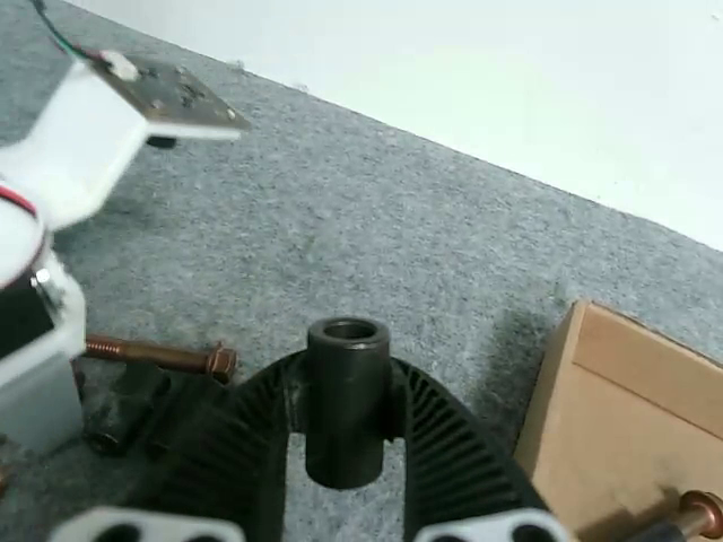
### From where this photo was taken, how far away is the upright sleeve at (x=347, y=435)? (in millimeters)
The upright sleeve at (x=347, y=435) has a depth from the camera of 119 mm.

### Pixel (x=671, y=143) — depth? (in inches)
Pixel (x=671, y=143) is at a depth of 16.6 in.

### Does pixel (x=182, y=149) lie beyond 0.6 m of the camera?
No

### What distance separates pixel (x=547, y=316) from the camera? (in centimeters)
From the viewpoint of this photo, pixel (x=547, y=316) is 32.8 cm away.

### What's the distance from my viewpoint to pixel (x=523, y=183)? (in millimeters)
The range from the camera to pixel (x=523, y=183) is 453 mm.

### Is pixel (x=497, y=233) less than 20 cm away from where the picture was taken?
No

